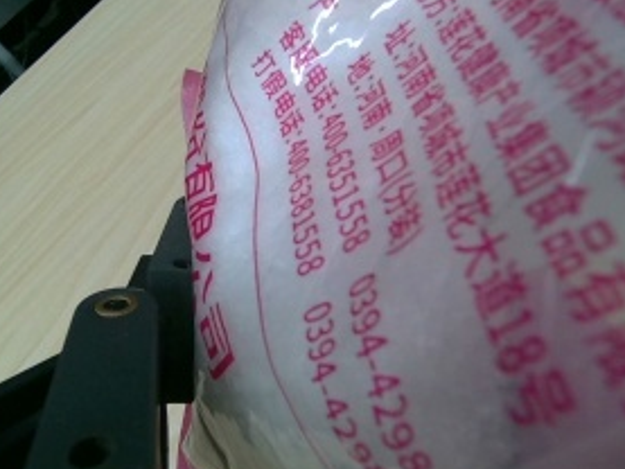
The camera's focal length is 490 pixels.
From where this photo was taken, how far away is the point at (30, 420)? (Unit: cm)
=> Close to 7 centimetres.
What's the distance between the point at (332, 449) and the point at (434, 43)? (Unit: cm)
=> 6 centimetres or so.
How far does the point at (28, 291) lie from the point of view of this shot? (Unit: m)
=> Maybe 0.26 metres.
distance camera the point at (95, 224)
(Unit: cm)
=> Estimated at 27 centimetres.
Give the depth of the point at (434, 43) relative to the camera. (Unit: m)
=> Approximately 0.07 metres.
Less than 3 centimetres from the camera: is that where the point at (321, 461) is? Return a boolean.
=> false
